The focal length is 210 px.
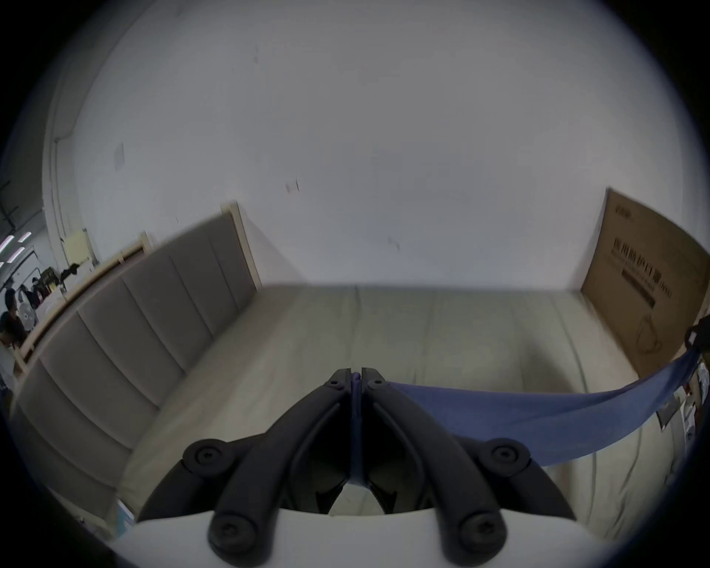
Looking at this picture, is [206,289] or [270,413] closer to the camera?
[270,413]

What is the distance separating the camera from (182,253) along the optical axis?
462mm

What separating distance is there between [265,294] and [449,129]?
84.8 cm

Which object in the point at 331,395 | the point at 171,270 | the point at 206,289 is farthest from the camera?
the point at 206,289

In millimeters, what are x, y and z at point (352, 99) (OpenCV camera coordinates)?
(-8, -531, 449)

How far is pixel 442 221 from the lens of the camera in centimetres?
60.0

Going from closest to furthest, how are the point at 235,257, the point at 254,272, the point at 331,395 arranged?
the point at 331,395, the point at 235,257, the point at 254,272

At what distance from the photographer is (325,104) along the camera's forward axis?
1.530ft

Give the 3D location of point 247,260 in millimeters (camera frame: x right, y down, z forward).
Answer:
(-430, -98, 764)

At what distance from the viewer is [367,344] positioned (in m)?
0.518

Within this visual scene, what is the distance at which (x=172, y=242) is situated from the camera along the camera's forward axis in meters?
0.427

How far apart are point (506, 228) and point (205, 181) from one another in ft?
3.713

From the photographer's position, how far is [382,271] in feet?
2.414

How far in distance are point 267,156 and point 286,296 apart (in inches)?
19.77

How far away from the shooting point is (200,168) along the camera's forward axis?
61.8 centimetres

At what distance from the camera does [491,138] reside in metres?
0.428

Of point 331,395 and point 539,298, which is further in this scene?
point 539,298

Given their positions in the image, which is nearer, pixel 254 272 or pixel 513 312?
pixel 513 312

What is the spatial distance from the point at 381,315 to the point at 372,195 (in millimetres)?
361

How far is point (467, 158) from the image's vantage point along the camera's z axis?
1.575ft

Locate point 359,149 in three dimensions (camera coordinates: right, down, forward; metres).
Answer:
(0.013, -0.394, 0.532)

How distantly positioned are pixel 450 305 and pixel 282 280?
644mm

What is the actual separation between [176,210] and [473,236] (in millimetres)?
1280
